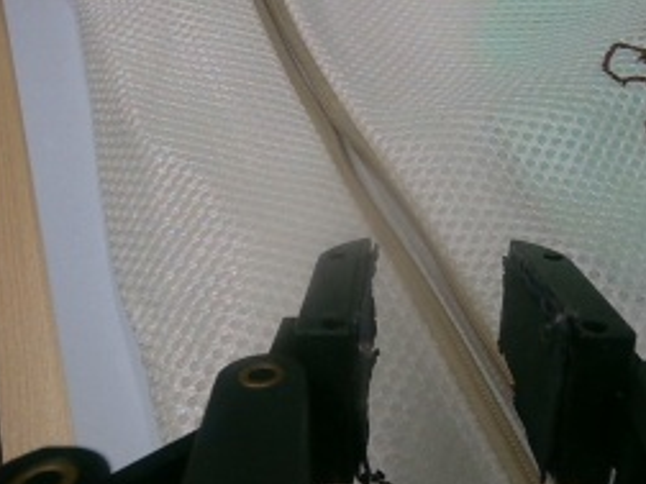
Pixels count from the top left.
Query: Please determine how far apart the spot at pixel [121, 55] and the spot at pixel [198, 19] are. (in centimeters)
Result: 3
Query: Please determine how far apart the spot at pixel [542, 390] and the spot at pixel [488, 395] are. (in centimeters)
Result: 6
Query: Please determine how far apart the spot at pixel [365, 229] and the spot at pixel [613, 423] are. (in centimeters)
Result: 10
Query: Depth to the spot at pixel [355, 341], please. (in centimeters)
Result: 8
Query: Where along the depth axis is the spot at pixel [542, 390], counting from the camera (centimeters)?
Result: 8
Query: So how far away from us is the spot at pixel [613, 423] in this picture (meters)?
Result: 0.07
